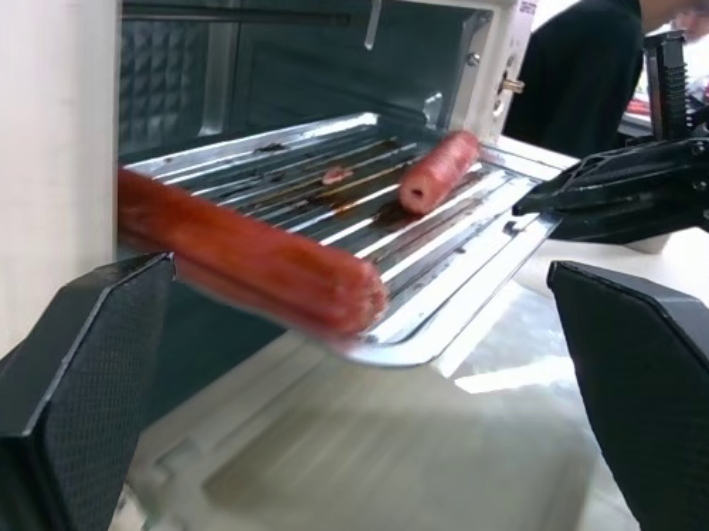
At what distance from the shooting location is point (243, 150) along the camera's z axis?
28.4 centimetres

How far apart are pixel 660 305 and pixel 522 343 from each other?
30.0 cm

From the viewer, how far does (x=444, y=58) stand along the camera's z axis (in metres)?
0.352

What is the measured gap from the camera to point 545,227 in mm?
223

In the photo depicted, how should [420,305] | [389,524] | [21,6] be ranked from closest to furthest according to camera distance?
[21,6]
[420,305]
[389,524]

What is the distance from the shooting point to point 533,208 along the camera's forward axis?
0.233 m

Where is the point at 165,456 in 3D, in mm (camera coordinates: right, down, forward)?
(-79, 80, 231)

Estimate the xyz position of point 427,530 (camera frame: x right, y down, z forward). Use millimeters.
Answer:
(30, 110, 238)

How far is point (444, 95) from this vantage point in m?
0.361

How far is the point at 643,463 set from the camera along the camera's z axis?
0.255ft

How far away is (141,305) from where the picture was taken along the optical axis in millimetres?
84

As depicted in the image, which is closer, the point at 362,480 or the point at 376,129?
the point at 362,480

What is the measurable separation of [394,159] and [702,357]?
250 mm

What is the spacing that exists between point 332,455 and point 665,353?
0.206 m

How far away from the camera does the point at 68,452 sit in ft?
0.204

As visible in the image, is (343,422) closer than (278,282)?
No

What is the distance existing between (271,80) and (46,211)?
32.5cm

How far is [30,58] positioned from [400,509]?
217mm

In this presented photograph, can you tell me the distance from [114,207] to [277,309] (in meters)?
0.048

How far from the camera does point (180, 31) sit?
381mm

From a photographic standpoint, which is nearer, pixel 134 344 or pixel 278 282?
pixel 134 344

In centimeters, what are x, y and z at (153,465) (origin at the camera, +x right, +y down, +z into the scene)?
(-8.2, 8.2, 22.6)

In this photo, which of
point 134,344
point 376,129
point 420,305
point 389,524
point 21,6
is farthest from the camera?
point 376,129
